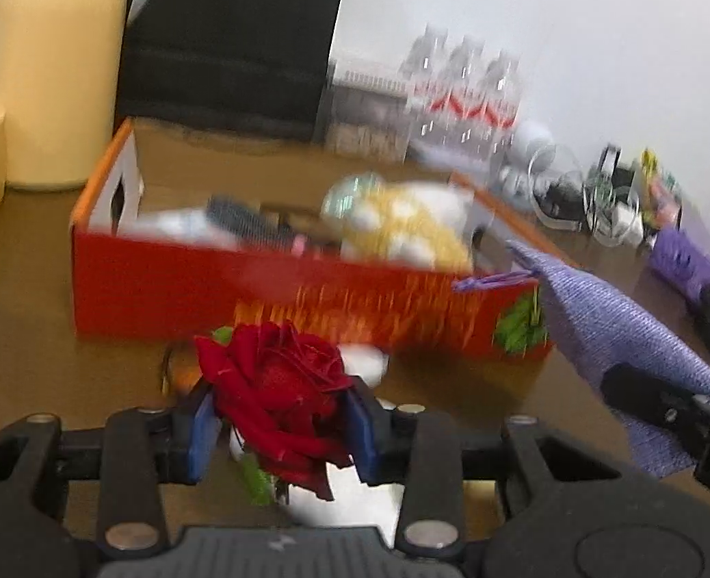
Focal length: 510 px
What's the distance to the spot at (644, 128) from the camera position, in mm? approximately 848 mm
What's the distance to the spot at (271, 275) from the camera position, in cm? approximately 26.2 cm
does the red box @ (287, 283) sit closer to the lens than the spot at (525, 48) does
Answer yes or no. yes
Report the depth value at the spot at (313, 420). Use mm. approximately 134 mm
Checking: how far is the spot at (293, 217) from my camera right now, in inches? approximately 19.1 in
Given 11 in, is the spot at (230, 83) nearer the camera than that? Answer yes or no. no
